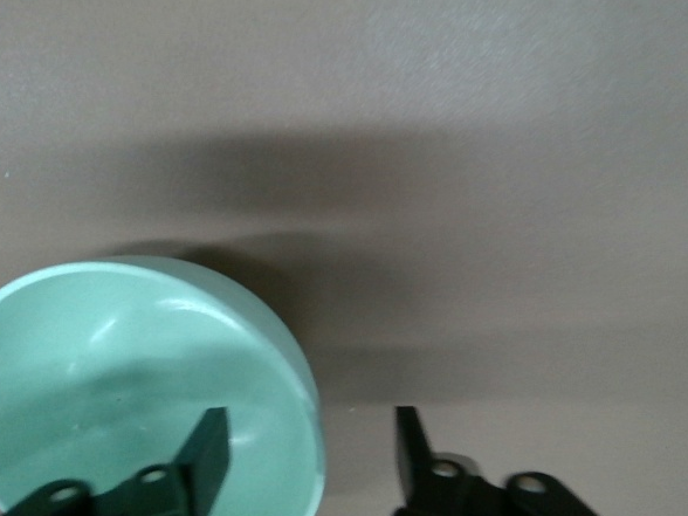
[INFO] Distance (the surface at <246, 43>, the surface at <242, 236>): 0.072 meters.
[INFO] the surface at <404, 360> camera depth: 0.196 meters.
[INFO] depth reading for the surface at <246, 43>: 0.162 meters.
